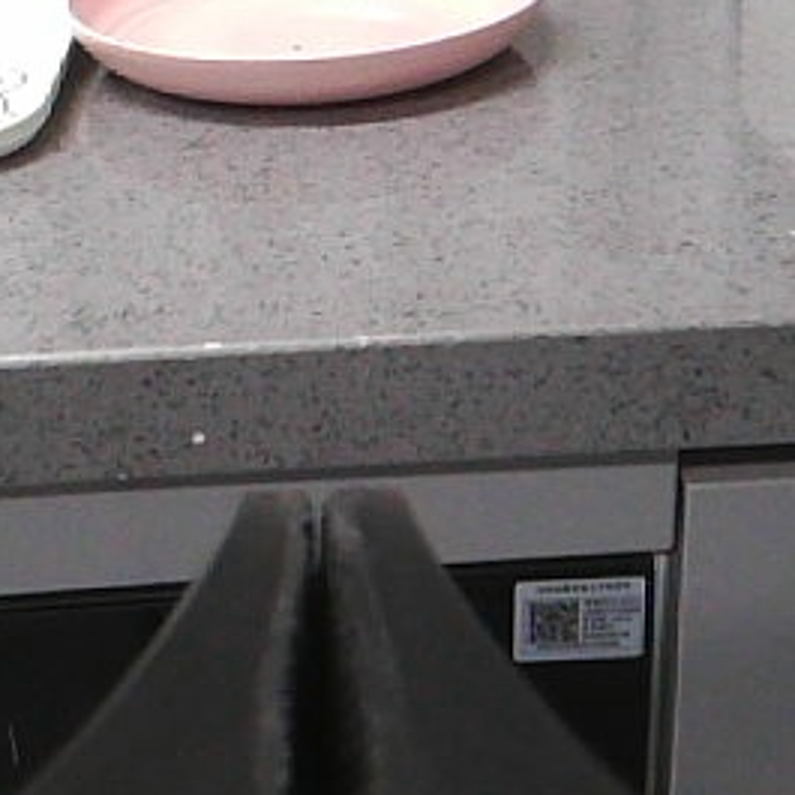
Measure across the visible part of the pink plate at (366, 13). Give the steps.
Physical size ~ 18.8 cm
Opposite edges: (73, 13), (529, 13)
Apparent size = 529 - 73 = 456 px
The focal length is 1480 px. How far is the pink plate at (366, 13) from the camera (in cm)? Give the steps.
Distance = focal length * physical size / apparent size = 1480 * 18.8 / 456 = 61.0 cm
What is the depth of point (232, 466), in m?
0.41
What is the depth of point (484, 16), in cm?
61.1
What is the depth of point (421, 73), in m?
0.54
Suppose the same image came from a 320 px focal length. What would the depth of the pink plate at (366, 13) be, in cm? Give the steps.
Distance = focal length * physical size / apparent size = 320 * 18.8 / 456 = 13.2 cm
